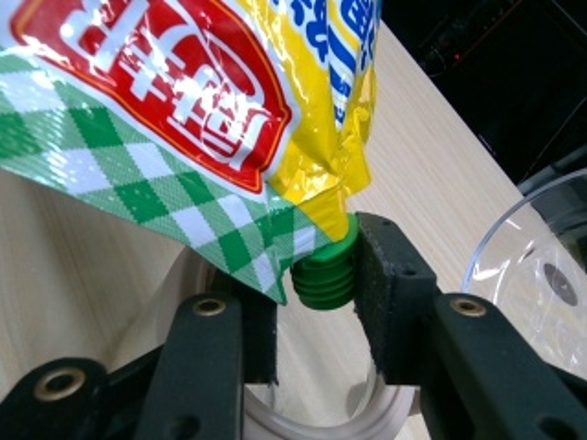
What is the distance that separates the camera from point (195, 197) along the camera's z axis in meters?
0.062

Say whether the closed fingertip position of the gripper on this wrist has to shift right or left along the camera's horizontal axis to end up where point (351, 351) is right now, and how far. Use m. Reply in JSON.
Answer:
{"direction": "right", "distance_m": 0.028}

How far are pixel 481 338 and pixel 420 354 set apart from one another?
1.7 centimetres

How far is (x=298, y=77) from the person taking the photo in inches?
2.83

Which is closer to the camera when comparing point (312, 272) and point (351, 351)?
point (312, 272)

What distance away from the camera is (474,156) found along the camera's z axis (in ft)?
1.624

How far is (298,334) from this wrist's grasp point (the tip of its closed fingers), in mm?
119

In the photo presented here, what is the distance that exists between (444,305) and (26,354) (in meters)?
0.153

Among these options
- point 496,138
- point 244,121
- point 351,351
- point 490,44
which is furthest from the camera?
point 496,138

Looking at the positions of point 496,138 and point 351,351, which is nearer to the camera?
point 351,351

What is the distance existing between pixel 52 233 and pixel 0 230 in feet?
0.064

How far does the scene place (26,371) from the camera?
0.476 ft

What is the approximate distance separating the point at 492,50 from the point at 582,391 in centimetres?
197.5

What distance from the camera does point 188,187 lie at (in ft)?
0.199

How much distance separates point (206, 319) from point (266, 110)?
0.038 metres

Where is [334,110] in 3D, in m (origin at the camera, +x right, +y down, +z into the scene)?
(0.008, -0.022, 0.081)

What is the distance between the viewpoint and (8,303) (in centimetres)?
15.3

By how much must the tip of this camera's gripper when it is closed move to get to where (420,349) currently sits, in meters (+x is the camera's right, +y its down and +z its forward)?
(0.020, 0.019, -0.033)

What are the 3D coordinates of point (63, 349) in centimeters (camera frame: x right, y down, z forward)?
(-9.2, 5.1, 15.5)

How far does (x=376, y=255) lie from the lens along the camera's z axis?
0.275 ft

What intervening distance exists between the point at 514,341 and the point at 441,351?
1.2cm

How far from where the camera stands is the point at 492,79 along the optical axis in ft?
5.483

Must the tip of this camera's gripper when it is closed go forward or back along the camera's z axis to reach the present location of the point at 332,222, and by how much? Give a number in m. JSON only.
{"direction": "back", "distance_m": 0.026}

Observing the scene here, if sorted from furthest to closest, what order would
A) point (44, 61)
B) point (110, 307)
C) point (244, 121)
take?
point (110, 307)
point (244, 121)
point (44, 61)

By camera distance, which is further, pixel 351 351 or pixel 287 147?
pixel 351 351

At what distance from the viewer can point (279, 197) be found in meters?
0.076

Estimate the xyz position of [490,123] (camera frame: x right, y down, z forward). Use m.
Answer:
(0.792, -0.388, 1.621)
